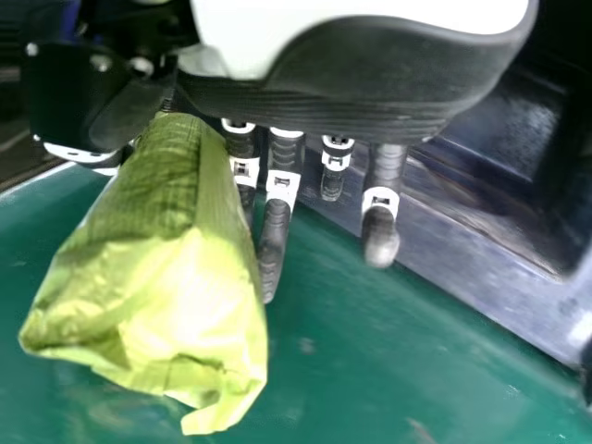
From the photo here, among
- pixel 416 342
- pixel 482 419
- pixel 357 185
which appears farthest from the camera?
pixel 357 185

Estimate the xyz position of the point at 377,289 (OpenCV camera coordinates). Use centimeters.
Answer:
(4.1, 5.3, 19.1)

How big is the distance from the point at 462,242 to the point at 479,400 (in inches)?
3.46

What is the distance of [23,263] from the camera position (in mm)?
109

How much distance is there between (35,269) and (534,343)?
249 mm

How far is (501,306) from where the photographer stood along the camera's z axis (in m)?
0.165

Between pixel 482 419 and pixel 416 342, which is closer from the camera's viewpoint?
pixel 482 419

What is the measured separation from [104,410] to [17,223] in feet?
0.361

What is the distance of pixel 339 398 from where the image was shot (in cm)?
10.8

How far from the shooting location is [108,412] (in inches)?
2.86

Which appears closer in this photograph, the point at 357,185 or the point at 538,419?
the point at 538,419

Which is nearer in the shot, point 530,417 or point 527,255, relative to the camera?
point 530,417

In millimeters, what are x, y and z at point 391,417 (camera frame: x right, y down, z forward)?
(30, 79, 105)

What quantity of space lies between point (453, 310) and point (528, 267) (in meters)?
0.051

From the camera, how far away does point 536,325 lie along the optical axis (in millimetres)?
152

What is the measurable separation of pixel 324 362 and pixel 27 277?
0.126m

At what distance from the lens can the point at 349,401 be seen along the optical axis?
10.8 cm

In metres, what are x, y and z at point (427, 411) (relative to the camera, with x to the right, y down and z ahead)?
(0.047, 0.083, 0.111)

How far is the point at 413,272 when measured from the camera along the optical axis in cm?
20.0

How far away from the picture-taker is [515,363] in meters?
0.149

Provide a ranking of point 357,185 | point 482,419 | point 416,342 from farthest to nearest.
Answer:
1. point 357,185
2. point 416,342
3. point 482,419

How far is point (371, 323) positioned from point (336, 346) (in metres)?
0.029

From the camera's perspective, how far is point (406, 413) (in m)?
0.108
